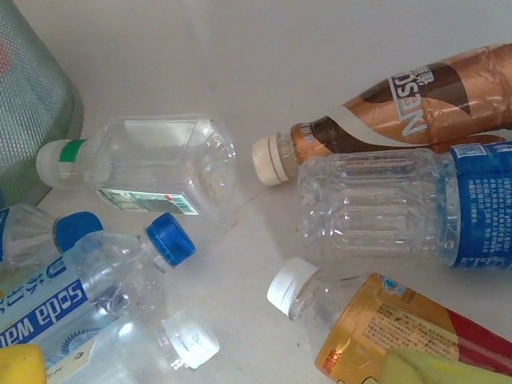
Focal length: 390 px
Input: If you crop this photo a little at a time from the top edge, which of the brown bottle seen at (x=409, y=97) or the orange-labelled bottle seen at (x=389, y=336) gets cut off first?
Output: the brown bottle
Input: Suppose the picture were reflected as in a mirror. Where would the gripper sit relative to the orange-labelled bottle seen at (x=389, y=336), right or left?
Output: right
